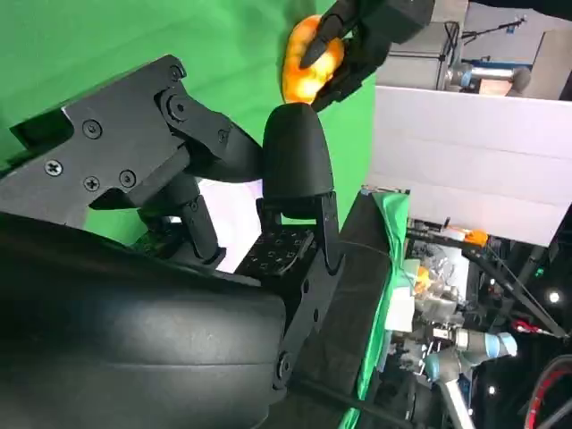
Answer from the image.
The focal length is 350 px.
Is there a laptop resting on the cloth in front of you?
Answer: No, I can't see a laptop on the cloth.
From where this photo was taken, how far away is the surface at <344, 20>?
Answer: 0.343m
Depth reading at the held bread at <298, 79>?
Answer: 0.374m
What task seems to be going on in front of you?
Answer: A black gripper seems to be picking up or moving a bread-like item over the table.
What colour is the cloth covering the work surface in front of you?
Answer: The cloth is bright green.
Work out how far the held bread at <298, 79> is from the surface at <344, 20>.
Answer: 0.072m
